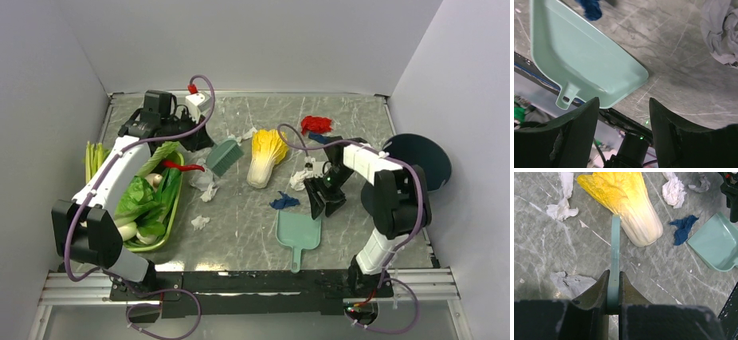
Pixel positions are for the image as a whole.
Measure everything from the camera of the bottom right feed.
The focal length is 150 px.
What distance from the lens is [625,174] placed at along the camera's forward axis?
283 mm

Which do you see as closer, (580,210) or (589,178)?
(589,178)

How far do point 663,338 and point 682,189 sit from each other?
1.496 ft

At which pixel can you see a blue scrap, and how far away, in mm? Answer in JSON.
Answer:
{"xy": [684, 228], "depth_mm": 407}

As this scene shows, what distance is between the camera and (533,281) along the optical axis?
318mm

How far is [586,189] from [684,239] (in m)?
0.270

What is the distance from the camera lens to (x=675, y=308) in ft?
0.114

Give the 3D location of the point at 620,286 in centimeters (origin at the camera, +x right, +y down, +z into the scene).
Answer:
(-0.3, 2.0, 10.0)

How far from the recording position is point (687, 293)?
1.299 feet

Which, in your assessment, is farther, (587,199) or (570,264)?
(587,199)

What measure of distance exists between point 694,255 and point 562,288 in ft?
1.113

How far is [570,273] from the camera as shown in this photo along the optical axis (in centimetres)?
33.6

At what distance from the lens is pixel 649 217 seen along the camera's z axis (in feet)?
1.033

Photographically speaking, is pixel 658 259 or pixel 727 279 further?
pixel 727 279

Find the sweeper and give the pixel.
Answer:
(615, 240)

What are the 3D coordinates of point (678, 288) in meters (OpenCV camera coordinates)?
(0.133, 0.082, 0.392)

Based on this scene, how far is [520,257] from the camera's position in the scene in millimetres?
317

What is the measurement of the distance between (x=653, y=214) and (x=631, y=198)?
54mm

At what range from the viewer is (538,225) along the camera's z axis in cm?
33.2
